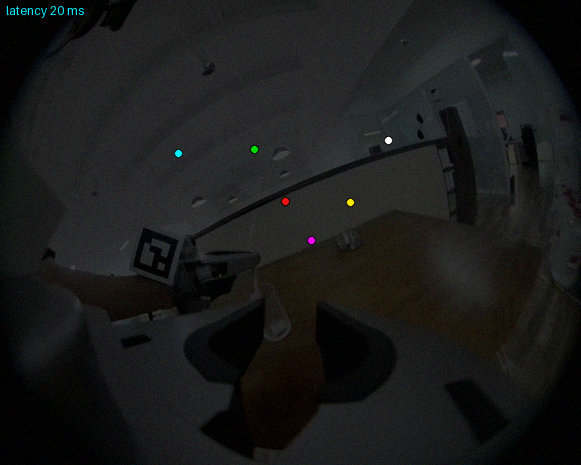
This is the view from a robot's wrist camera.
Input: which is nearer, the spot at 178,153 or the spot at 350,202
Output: spot at 350,202
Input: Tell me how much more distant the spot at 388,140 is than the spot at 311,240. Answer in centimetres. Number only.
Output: 210.8
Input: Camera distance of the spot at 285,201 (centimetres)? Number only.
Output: 58.8
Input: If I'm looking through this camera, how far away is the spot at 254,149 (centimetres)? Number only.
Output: 429.0
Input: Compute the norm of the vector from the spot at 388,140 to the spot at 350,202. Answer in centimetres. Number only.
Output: 383.5
